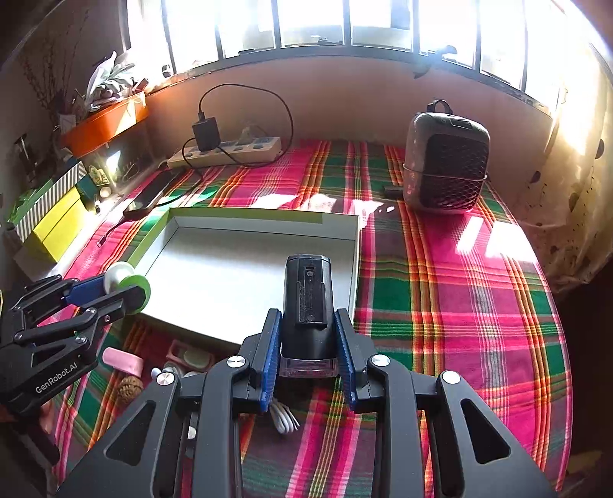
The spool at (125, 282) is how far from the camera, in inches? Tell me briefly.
The spool at (125, 282) appears at a camera distance of 5.4 in.

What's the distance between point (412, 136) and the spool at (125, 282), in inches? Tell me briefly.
A straight line from point (412, 136) to the spool at (125, 282) would be 12.4 in long.

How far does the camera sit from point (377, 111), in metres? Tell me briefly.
Looking through the camera, point (377, 111) is about 0.405 m away.

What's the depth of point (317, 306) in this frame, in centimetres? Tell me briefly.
The range from the camera to point (317, 306) is 11.2 cm.

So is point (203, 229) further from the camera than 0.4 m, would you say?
no

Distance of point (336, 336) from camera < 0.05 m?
no

